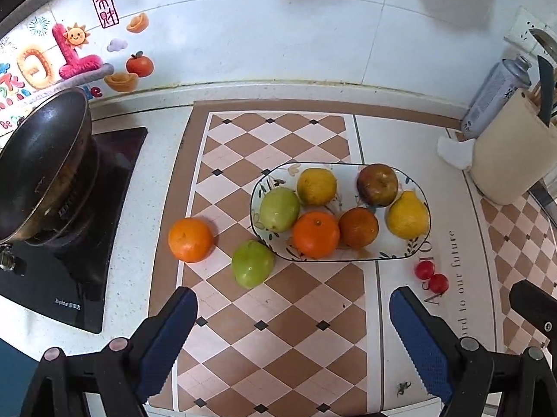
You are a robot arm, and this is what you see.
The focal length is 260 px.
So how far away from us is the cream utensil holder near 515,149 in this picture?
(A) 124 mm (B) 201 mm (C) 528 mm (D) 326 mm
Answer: (D)
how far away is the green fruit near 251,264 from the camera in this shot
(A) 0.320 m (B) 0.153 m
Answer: (A)
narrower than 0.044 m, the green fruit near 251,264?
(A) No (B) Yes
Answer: (A)
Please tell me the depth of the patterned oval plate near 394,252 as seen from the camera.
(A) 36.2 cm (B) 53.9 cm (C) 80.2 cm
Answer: (A)
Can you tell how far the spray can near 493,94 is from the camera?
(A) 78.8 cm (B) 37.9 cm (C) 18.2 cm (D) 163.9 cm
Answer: (B)
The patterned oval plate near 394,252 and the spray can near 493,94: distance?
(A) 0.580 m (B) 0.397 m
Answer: (B)
